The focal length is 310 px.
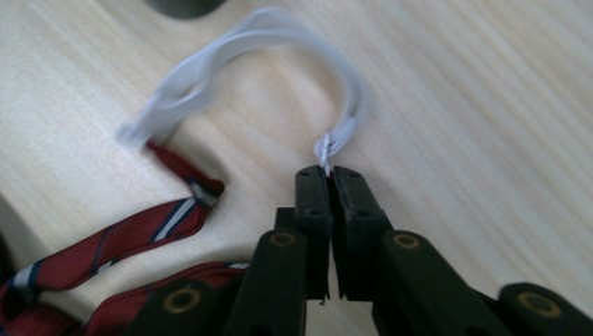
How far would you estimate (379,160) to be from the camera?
11.6 cm

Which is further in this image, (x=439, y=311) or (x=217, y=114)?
(x=217, y=114)

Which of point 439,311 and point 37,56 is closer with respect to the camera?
point 439,311

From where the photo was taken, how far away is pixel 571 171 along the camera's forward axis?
0.388 ft

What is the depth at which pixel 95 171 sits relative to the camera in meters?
0.113

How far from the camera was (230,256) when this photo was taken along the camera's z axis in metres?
0.115

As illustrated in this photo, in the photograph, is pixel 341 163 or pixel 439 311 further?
pixel 341 163

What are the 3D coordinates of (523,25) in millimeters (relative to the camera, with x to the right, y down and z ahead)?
(87, -54, 115)

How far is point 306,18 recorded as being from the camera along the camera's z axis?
0.113m

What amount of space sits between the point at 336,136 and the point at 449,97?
4.6 cm

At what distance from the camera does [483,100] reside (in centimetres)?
11.6

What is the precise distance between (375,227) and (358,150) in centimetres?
4.8

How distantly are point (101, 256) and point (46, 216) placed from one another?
2.7 cm

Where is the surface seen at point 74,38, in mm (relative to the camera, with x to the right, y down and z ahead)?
(-81, -47, 111)

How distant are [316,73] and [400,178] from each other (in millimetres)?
51

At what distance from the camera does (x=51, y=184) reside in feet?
0.368

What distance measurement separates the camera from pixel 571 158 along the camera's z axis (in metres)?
0.118

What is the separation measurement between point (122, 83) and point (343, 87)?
8.2cm

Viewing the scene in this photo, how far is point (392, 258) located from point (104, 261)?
0.103 metres

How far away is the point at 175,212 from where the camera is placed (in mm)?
112

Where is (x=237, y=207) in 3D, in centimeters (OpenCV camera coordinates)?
(-2.2, 1.5, 11.5)
